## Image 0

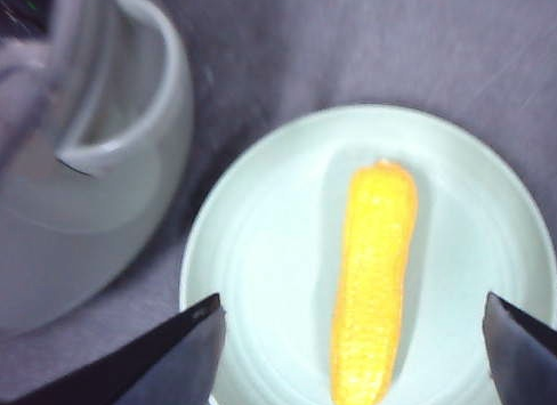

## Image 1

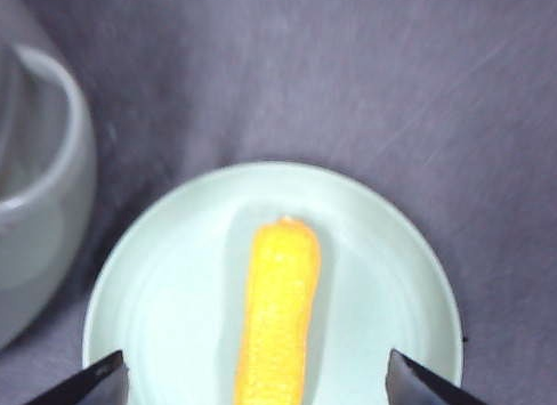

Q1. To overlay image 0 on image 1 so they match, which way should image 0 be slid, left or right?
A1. left

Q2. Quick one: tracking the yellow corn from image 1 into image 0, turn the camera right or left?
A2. right

